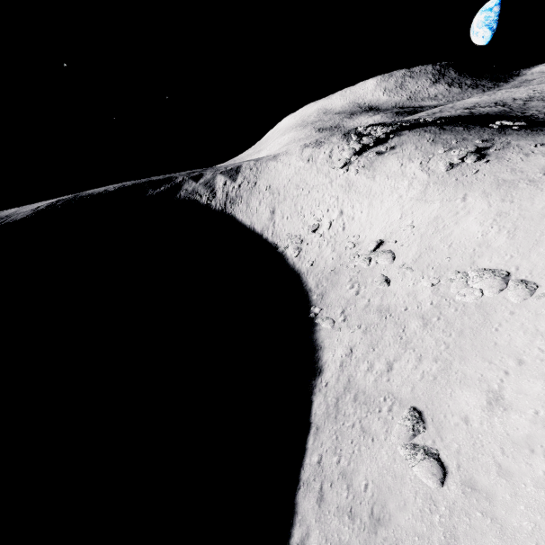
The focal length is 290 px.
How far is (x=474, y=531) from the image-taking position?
7.65 m

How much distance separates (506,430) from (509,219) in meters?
16.0

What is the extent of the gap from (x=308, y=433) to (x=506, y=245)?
16.7 metres

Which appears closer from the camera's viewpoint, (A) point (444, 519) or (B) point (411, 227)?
(A) point (444, 519)

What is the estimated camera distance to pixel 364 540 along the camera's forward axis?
866 cm

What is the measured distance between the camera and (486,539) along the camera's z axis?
737 cm

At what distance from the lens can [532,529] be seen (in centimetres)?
710

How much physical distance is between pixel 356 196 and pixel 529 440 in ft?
93.3

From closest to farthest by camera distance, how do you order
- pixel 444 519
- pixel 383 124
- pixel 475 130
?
pixel 444 519 → pixel 475 130 → pixel 383 124

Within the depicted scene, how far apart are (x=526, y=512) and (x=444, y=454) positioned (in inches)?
101

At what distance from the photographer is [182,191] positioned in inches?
1901

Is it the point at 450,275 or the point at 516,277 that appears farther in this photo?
the point at 450,275

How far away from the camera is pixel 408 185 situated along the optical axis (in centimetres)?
3011

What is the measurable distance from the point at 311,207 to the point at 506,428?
30.2m

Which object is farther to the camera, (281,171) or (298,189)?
(281,171)

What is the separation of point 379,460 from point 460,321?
880 centimetres

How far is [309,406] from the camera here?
15.2 metres

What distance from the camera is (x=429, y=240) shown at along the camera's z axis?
23338 millimetres

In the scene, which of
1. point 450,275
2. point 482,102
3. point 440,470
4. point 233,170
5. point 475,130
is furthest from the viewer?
point 482,102

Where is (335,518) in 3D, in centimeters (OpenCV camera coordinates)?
(214, 833, 959)

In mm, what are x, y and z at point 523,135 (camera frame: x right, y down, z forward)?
(25655, -13980, 28976)

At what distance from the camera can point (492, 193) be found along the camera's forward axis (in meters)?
23.1

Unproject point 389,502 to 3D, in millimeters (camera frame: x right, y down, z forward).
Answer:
(3901, 7591, 9322)
